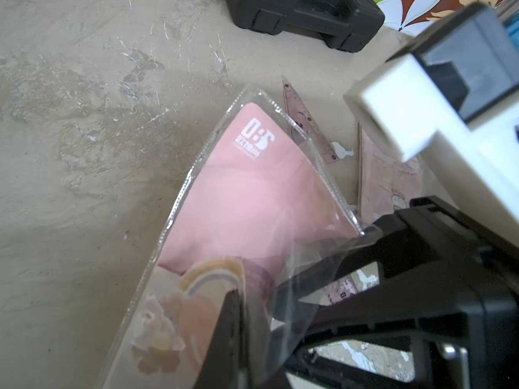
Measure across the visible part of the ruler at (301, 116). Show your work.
True span ~ 9.6 cm
Edges: (283, 90), (332, 162)
Span in pixels = sqrt((332 - 283)**2 + (162 - 90)**2) = 87 px
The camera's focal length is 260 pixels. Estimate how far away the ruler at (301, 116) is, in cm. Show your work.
Depth = focal length * true span / span in pixels = 260 * 9.6 / 87 = 28.7 cm
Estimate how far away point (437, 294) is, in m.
0.089
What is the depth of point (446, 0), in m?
0.597
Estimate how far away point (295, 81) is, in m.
0.326
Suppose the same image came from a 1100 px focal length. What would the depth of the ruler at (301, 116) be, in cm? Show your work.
Depth = focal length * true span / span in pixels = 1100 * 9.6 / 87 = 121.4 cm
